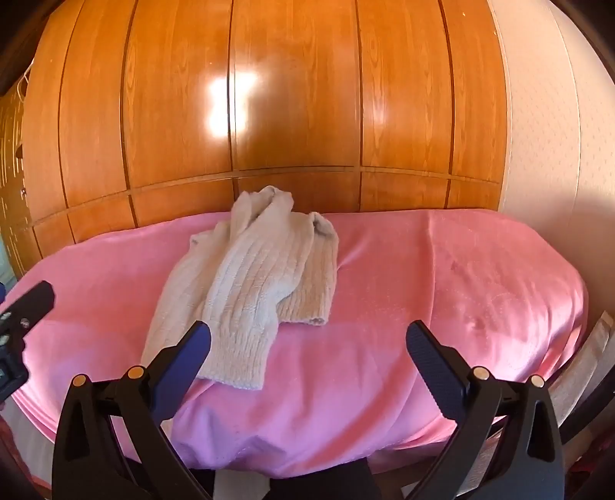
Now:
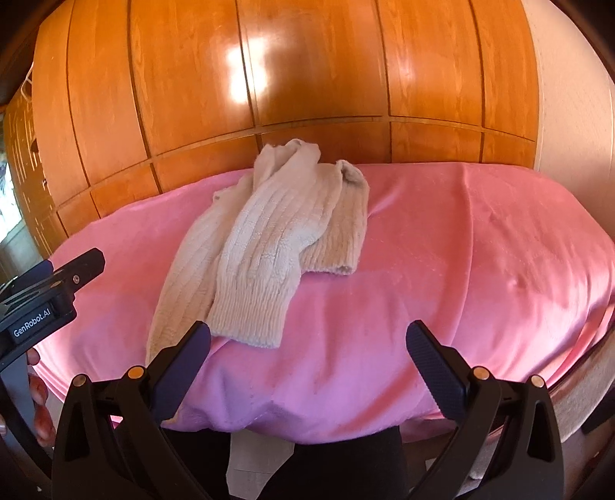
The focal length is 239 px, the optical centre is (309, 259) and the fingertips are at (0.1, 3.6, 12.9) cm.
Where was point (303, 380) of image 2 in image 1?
[282, 418]
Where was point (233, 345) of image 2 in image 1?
[219, 388]
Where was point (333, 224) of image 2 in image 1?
[305, 277]
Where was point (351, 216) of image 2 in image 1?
[322, 269]
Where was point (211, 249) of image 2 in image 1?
[193, 296]
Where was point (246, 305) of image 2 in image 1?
[230, 353]
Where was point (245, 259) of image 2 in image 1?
[227, 309]
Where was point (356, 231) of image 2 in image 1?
[327, 284]
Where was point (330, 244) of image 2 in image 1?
[303, 297]
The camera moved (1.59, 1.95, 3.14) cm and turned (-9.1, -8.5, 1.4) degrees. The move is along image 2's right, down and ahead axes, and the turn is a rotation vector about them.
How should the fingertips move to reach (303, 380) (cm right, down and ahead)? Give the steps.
In image 1: (282, 418)
Lens distortion: too large to triangulate
Estimated depth ≈ 20.9 cm
Right of the camera ≈ -0.6 cm
Down from the camera ≈ 11.6 cm
Offset = (right, down, depth) − fingertips = (-0.6, 11.6, 20.9) − (0.1, 3.6, 12.9) = (-0.7, 8.0, 8.0) cm
Is that point where the fingertips would close? no
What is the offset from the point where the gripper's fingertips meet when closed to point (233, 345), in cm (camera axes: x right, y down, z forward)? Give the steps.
In image 1: (219, 388)
Lens distortion: too large to triangulate
Estimated depth ≈ 22.6 cm
Right of the camera ≈ -7.8 cm
Down from the camera ≈ 8.9 cm
Offset = (right, down, depth) − fingertips = (-7.8, 8.9, 22.6) − (0.1, 3.6, 12.9) = (-7.9, 5.3, 9.7) cm
Is that point where the fingertips would close? no
